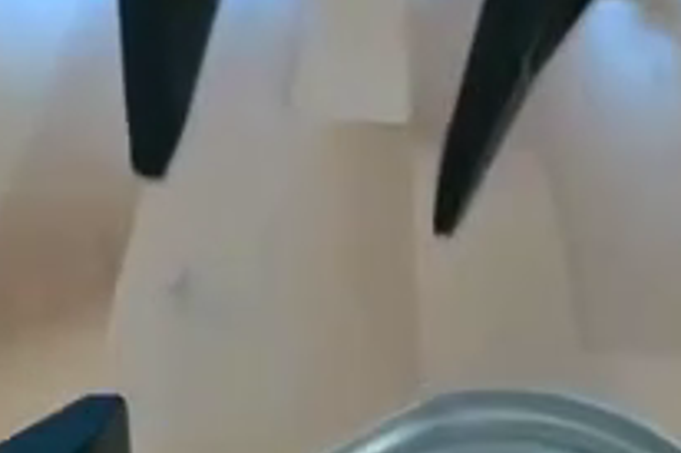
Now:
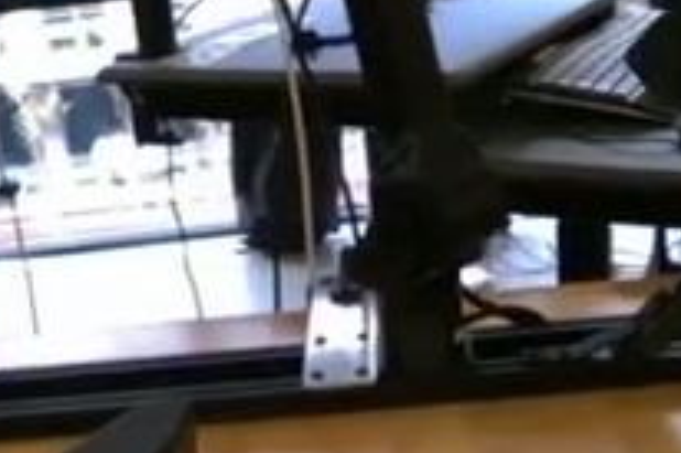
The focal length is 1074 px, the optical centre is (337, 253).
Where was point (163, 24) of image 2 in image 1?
out of view
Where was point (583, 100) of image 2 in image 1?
out of view
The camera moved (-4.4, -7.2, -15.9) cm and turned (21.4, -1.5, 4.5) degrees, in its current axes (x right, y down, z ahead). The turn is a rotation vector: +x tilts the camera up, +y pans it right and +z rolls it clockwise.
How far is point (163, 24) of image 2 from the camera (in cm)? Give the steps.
In image 1: out of view, so can't triangulate
Estimated depth ≈ 127.2 cm
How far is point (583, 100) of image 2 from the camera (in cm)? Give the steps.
In image 1: out of view, so can't triangulate
Estimated depth ≈ 109.8 cm
